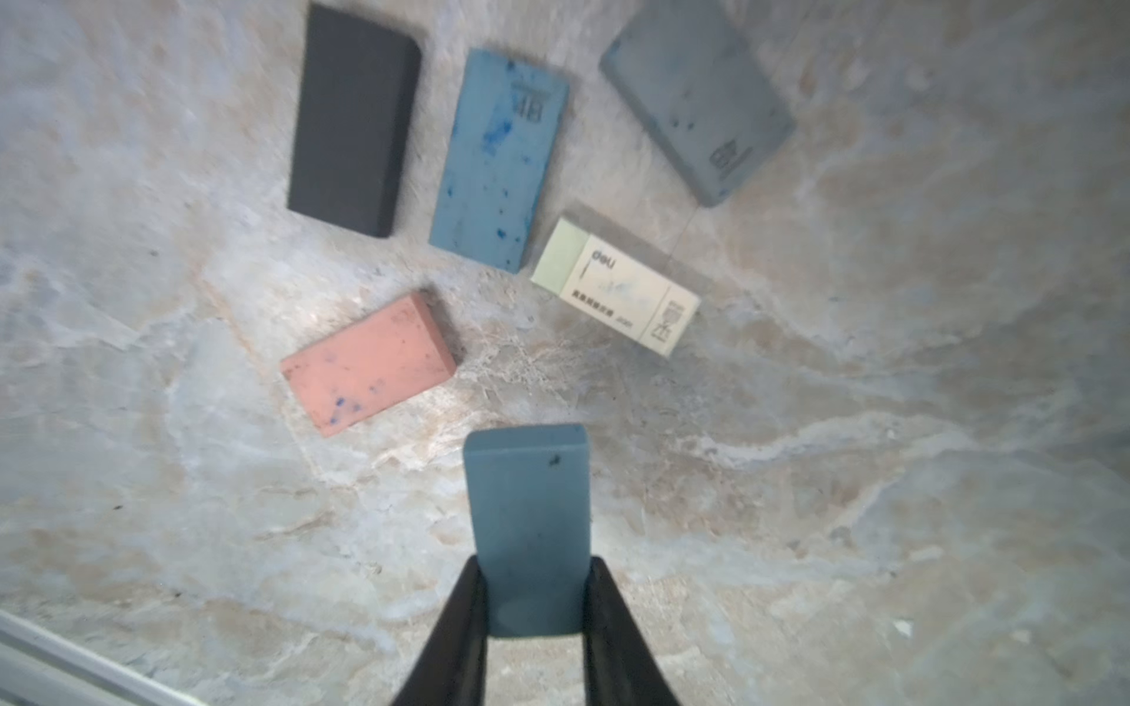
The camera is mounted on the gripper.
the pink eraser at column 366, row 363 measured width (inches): 1.0
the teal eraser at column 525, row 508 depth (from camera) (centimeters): 7.9
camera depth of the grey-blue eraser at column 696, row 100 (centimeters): 9.4
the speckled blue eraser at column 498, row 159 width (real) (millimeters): 25
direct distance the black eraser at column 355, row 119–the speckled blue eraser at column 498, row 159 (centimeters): 3.5
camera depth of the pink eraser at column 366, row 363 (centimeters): 11.1
